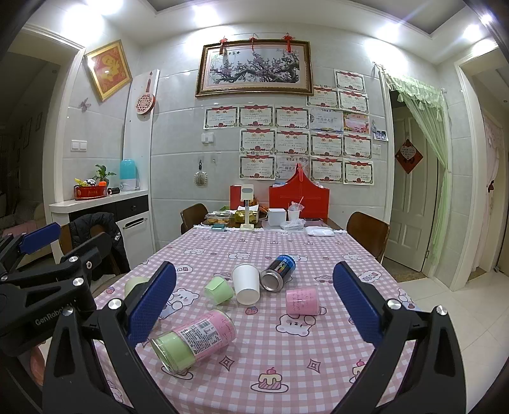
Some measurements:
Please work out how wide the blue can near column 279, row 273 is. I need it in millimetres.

Approximately 60 mm

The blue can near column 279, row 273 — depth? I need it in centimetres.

Approximately 45.8 cm

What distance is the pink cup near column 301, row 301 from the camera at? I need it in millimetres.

Approximately 359 mm

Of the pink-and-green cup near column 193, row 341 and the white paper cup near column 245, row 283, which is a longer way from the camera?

The white paper cup

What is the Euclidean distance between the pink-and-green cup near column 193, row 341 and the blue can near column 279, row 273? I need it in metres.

Approximately 0.275 m

